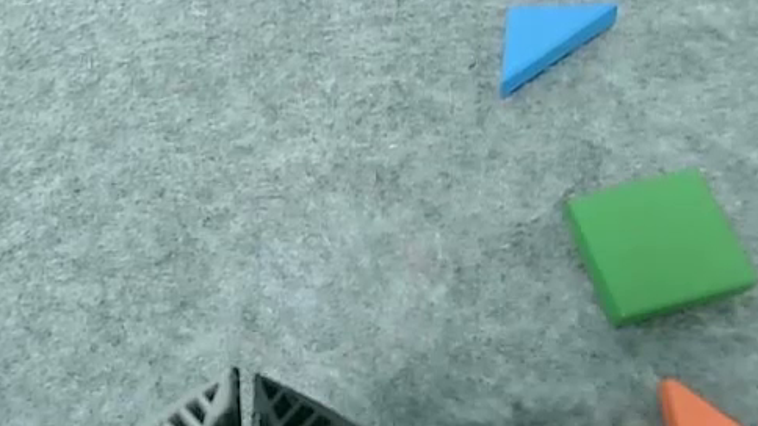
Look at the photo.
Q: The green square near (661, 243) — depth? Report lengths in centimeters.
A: 18.3
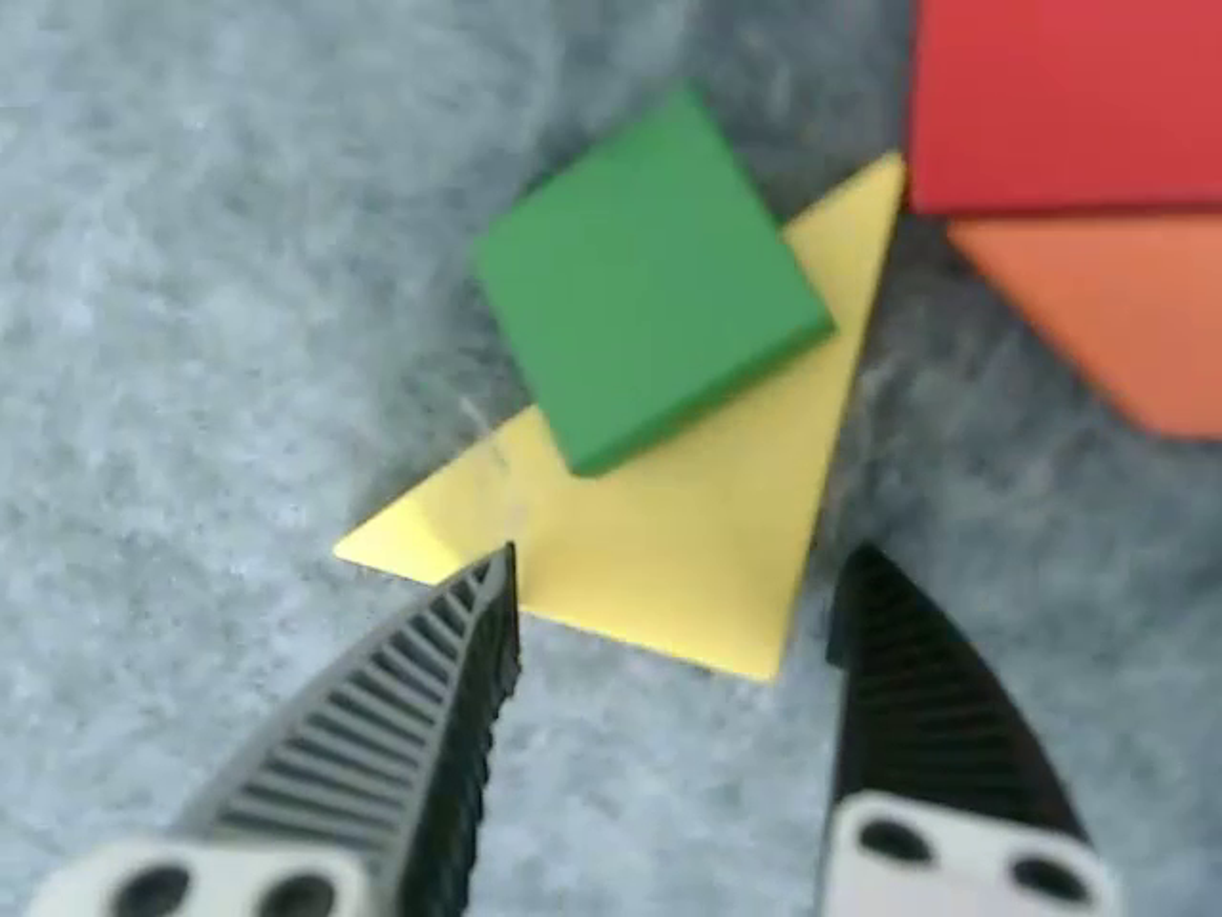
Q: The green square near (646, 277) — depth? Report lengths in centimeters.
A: 11.1
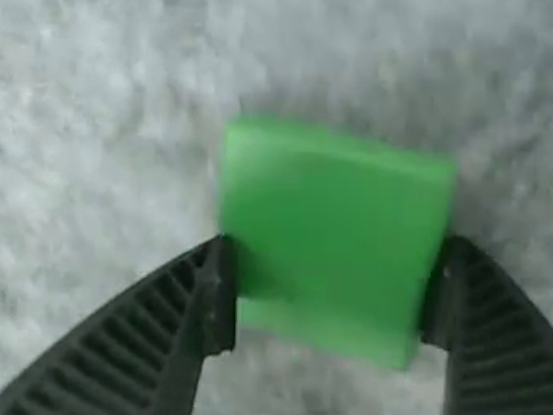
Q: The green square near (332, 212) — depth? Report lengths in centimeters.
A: 11.0
